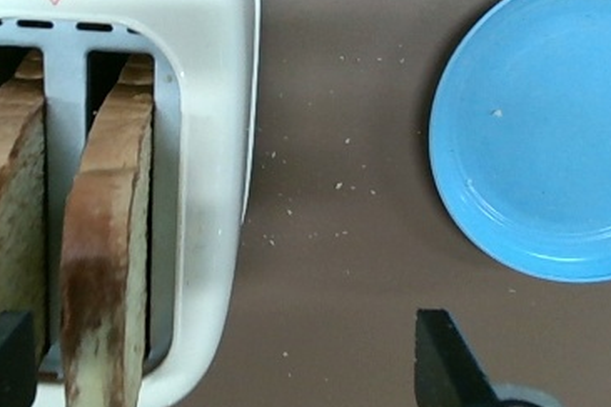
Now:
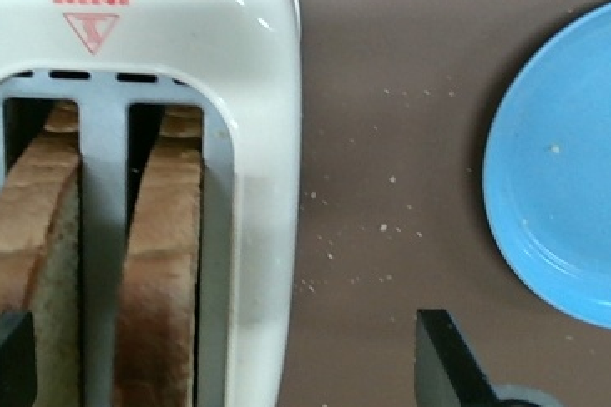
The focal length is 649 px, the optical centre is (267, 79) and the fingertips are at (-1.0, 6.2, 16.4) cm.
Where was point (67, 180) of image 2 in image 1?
[31, 116]
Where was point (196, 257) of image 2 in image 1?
[146, 186]
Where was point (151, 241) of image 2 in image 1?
[99, 160]
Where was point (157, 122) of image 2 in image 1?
[117, 72]
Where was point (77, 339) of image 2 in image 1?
[43, 262]
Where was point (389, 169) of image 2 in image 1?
[345, 131]
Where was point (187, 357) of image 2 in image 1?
[126, 256]
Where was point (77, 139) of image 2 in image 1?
[42, 82]
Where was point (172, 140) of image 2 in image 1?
[129, 87]
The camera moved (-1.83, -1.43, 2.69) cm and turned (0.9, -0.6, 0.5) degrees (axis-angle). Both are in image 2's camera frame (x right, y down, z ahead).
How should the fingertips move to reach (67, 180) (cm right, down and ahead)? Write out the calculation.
In image 1: (31, 116)
Lens distortion: small
With the camera's turn undone = (31, 116) rotated by (-0.9, 0.6, -0.5) degrees = (39, 128)
Parallax in y = 128 - 180 = -52 px
Pixels from centre = 128 - 79 = 49 px
Depth = (focal length * move down - pixels from centre * move ahead) / parallax = (649 * (-1.43) - 49 * 2.69) / (-52) = (-928.07 - 131.81) / (-52) = -1059.88 / (-52) = 20.4 cm
Right of the camera = (x - centre x) * depth / focal length = (67 - 267) * 20.4 / 649 = -6.3 cm
Down from the camera = (y - centre y) * depth / focal length = (180 - 79) * 20.4 / 649 = 3.2 cm
Offset = (right, down, depth) - fingertips = (-6.3, 3.2, 20.4) - (-1.0, 6.2, 16.4) = (-5.3, -3.0, 4.0) cm
If I closed now, would that point be between the fingertips? no
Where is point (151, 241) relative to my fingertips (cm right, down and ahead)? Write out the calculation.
In image 1: (99, 160)
Lens distortion: small
With the camera's turn undone = (99, 160) rotated by (-0.9, 0.6, -0.5) degrees = (107, 172)
Parallax in y = 172 - 241 = -69 px
Pixels from centre = 172 - 79 = 93 px
Depth = (focal length * move down - pixels from centre * move ahead) / parallax = (649 * (-1.43) - 93 * 2.69) / (-69) = (-928.07 - 250.17) / (-69) = -1178.24 / (-69) = 17.1 cm
Right of the camera = (x - centre x) * depth / focal length = (151 - 267) * 17.1 / 649 = -3.1 cm
Down from the camera = (y - centre y) * depth / focal length = (241 - 79) * 17.1 / 649 = 4.3 cm
Offset = (right, down, depth) - fingertips = (-3.1, 4.3, 17.1) - (-1.0, 6.2, 16.4) = (-2.1, -1.9, 0.7) cm
If I closed now, would that point be between the fingertips? no
